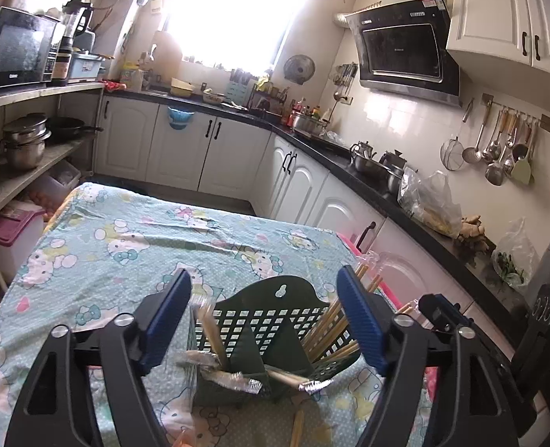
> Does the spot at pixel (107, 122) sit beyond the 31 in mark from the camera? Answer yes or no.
yes
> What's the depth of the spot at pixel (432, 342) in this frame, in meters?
0.069 m
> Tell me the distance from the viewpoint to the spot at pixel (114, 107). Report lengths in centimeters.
121.9 cm
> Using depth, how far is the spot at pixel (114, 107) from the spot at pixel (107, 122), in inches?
4.6 in
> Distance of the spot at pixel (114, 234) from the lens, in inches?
15.6 in
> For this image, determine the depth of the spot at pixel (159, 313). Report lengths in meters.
0.077 m
